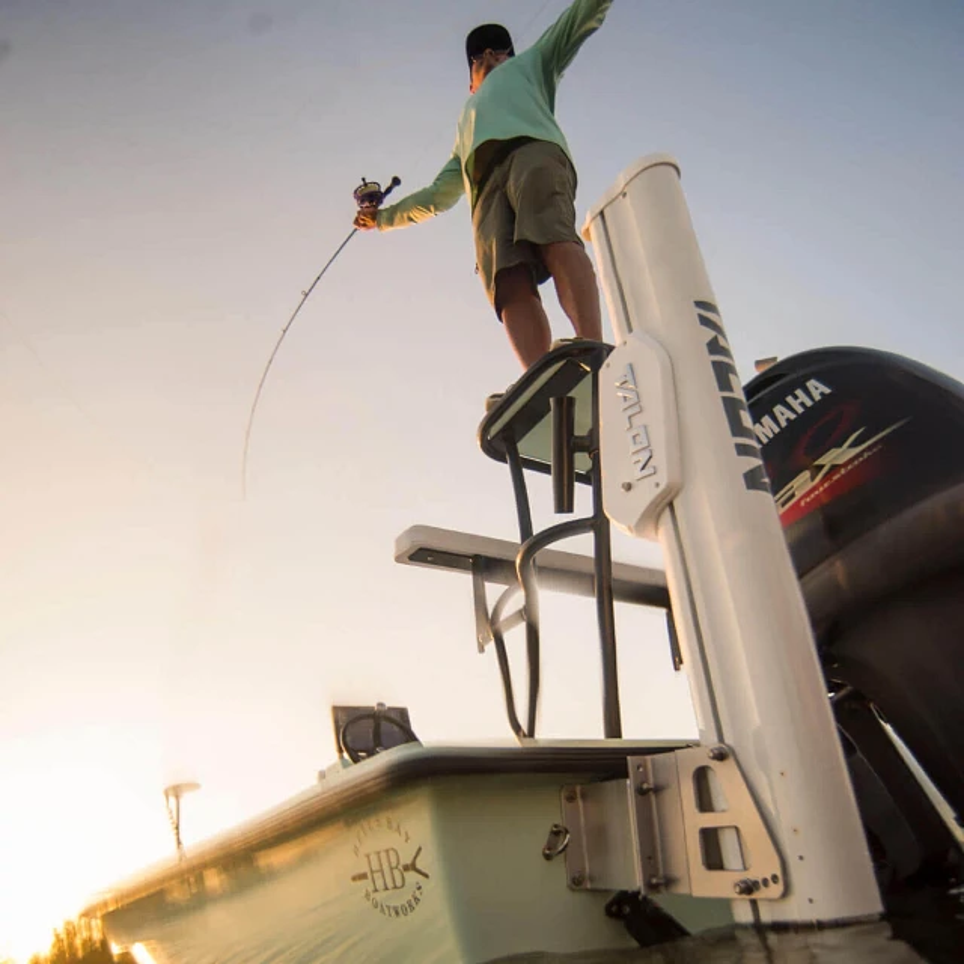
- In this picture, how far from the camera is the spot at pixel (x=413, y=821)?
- 245 centimeters
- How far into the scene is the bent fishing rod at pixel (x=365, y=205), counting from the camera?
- 462 centimeters
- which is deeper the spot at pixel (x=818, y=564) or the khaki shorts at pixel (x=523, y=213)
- the khaki shorts at pixel (x=523, y=213)
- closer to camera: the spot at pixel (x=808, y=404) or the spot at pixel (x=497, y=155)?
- the spot at pixel (x=808, y=404)
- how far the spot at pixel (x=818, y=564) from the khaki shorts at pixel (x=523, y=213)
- 145 centimeters
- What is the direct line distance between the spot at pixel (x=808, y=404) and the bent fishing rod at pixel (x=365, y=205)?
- 230 centimeters
